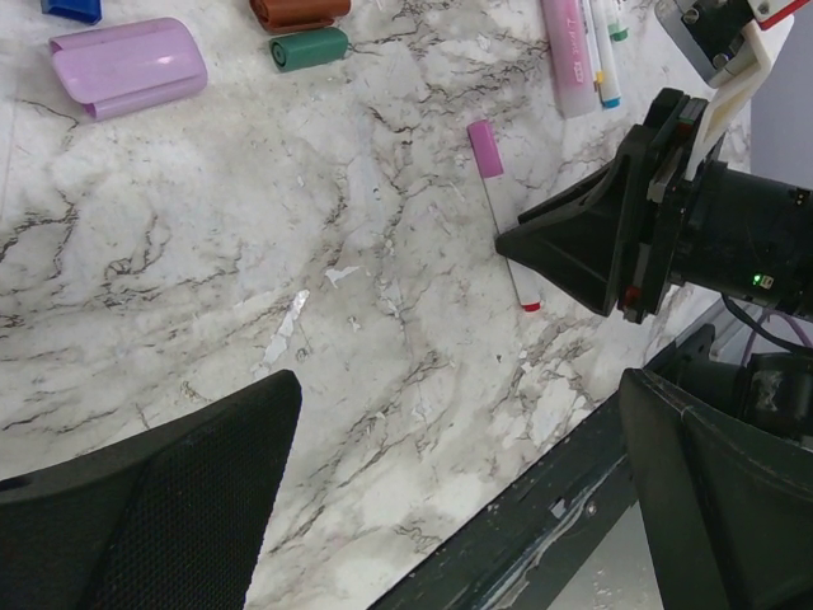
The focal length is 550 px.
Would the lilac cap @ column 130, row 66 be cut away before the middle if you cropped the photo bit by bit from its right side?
no
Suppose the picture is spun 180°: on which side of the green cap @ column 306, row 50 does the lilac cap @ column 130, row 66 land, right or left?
right
